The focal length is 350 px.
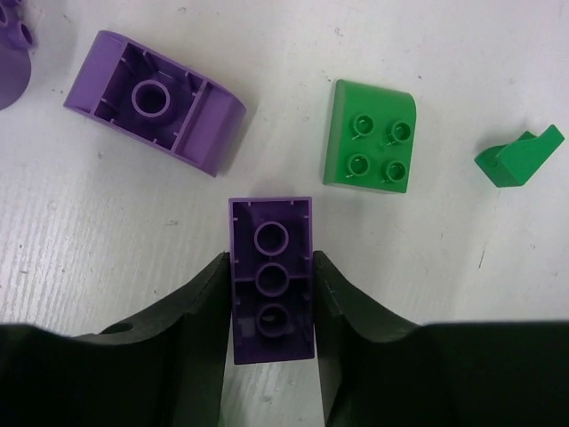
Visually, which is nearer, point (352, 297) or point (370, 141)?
point (352, 297)

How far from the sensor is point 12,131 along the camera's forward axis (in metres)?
0.138

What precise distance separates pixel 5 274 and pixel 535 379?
0.174 metres

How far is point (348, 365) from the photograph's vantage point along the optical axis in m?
0.061

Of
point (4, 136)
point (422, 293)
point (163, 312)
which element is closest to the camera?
point (163, 312)

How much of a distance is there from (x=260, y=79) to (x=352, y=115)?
1.72 inches

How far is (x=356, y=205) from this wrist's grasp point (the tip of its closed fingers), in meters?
0.046

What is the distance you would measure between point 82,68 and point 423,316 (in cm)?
17.8

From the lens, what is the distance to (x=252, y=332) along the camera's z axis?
13.5 cm

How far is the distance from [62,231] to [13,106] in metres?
0.053

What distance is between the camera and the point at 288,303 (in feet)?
0.451

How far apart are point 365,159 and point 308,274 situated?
50 millimetres

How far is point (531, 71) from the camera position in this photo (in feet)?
0.569

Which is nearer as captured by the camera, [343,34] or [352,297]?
[352,297]

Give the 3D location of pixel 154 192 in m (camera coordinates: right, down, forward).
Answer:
(-0.055, -0.010, 0.147)

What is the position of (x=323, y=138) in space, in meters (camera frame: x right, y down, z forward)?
(0.017, -0.035, 0.158)

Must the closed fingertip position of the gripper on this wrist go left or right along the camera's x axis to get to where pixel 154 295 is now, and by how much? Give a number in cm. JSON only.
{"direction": "left", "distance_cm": 5.1}

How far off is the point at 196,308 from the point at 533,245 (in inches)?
6.85

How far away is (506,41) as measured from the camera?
6.71 inches

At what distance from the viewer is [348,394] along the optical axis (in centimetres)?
6.3

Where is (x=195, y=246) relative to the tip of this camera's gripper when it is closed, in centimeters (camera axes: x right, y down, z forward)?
(-3.4, -0.6, 0.2)

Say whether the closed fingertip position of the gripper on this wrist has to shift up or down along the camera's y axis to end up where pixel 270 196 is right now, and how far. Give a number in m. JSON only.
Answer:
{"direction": "up", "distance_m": 0.028}

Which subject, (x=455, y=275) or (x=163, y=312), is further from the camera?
(x=455, y=275)

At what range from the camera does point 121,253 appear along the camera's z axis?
146 mm

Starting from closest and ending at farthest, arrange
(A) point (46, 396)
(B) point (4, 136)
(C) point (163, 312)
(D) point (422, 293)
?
(A) point (46, 396) < (C) point (163, 312) < (B) point (4, 136) < (D) point (422, 293)

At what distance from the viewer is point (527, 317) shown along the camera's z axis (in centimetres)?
17.9

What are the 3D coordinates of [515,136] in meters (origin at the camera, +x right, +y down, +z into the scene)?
(0.114, -0.040, 0.173)
